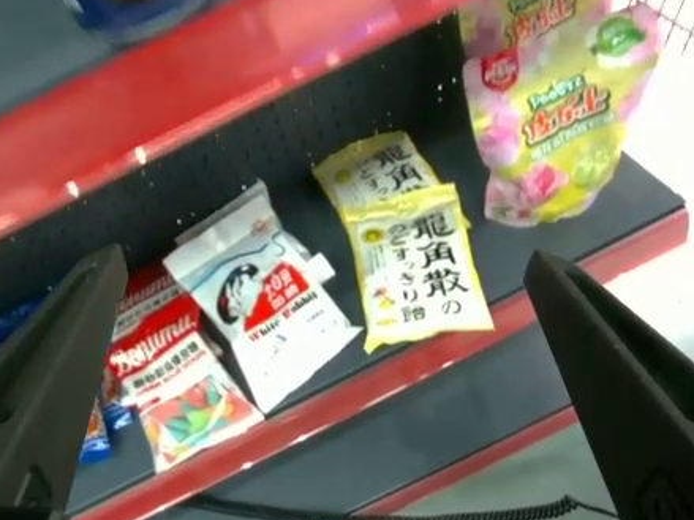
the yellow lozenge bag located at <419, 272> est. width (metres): 0.12
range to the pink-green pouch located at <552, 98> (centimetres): 49
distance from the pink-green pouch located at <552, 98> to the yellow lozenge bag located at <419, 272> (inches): 8
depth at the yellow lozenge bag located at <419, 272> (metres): 0.57
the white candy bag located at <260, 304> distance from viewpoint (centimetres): 58
